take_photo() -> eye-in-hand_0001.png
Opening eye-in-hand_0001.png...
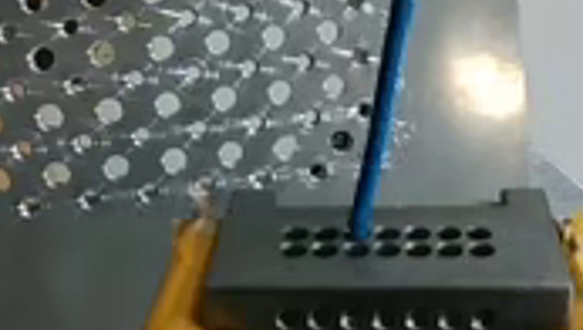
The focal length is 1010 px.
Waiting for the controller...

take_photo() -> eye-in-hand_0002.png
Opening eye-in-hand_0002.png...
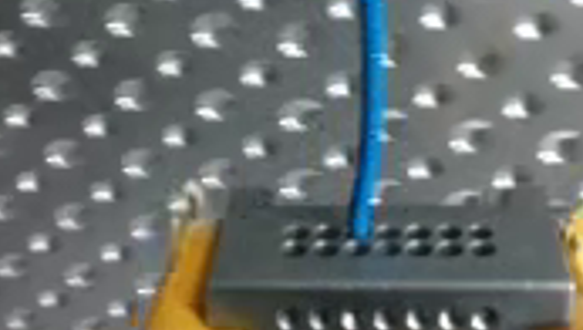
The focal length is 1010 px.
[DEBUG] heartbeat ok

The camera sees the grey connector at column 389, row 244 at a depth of twelve centimetres.
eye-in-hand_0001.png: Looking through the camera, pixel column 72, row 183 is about thirty-six centimetres away.
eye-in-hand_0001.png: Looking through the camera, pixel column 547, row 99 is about thirty-nine centimetres away.
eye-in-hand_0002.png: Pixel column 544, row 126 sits twenty-two centimetres from the camera.
